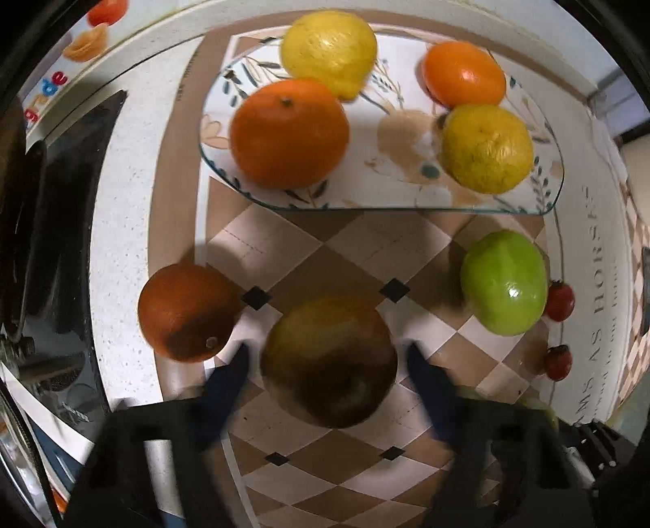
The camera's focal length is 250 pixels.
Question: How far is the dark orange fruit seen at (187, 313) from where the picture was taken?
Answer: 10.3 cm.

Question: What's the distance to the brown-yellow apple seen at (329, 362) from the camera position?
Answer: 9.0 cm.

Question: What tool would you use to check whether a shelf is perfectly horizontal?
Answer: A spirit level

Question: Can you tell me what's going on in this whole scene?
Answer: A gripper's dark fingers reach in from the bottom over a brown and cream checkered surface with fruit on it. Some of the fruit sits on a leaf-patterned plate at the top, while the rest lies loose below. A glossy black object is off to the left.

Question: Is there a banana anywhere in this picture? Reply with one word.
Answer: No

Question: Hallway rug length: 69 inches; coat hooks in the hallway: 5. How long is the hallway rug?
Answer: The hallway rug is 69 inches long.

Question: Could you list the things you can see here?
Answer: There are orange and yellow citrus fruits, a green apple-like fruit, a large brownish-yellow fruit, two small red fruits, a patterned plate, a checkered mat and dark gripper fingers.

